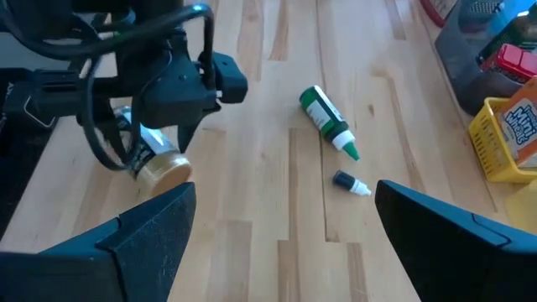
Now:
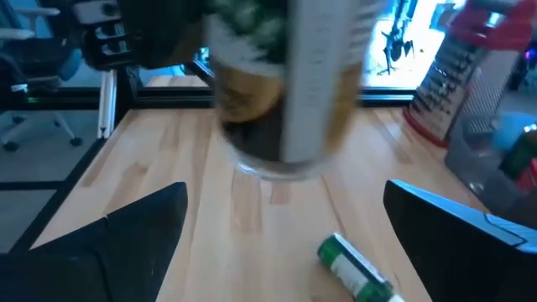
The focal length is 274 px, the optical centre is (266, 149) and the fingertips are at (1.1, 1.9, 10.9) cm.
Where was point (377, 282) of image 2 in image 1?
[337, 121]
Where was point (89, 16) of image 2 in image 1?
out of view
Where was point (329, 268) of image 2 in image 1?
[305, 110]
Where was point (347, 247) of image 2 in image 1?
[322, 96]
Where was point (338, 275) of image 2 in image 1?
[311, 115]
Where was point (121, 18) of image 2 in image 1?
out of view
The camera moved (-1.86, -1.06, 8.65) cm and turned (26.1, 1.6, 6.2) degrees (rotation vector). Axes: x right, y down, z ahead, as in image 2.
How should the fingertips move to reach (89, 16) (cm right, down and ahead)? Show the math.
Same point in image 1: out of view, so can't triangulate
Depth ≈ 13.6 cm
Right of the camera ≈ -8.9 cm
Down from the camera ≈ -6.7 cm
From the fingertips = (right, down, depth) - fingertips = (-8.9, -6.7, 13.6) - (1.1, 1.9, 10.9) = (-10.0, -8.6, 2.7) cm
If I closed now, would that point be between the fingertips? no
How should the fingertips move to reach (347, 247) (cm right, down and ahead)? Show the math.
Same point in image 1: (322, 96)
Lens distortion: small
Corrected for the turn = (322, 96) rotated by (-26.1, -1.6, -6.2) degrees = (315, 217)
Disparity in x = 315 - 347 = -32 px
Pixels from centre = 315 - 266 = 49 px
Depth = (focal length * move right - pixels from centre * move ahead) / disparity = (274 * (-1.86) - 49 * 8.65) / (-32) = (-509.64 - 423.85) / (-32) = -933.49 / (-32) = 29.2 cm
Right of the camera ≈ 8.7 cm
Down from the camera ≈ 10.6 cm
From the fingertips = (right, down, depth) - fingertips = (8.7, 10.6, 29.2) - (1.1, 1.9, 10.9) = (7.6, 8.7, 18.3) cm
If I closed now, would that point be between the fingertips? no
